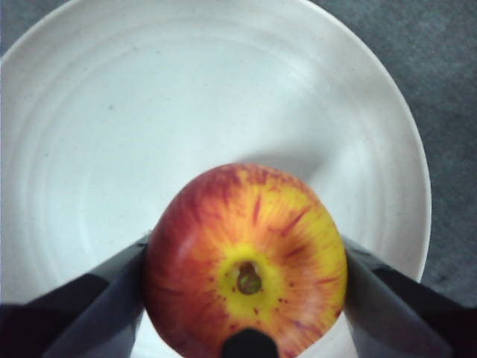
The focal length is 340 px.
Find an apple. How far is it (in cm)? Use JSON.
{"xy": [246, 249], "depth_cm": 9.5}
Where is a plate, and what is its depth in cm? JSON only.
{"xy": [130, 96], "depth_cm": 16.5}
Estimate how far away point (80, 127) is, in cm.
16.6
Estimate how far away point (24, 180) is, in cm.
16.6
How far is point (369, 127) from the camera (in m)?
0.159
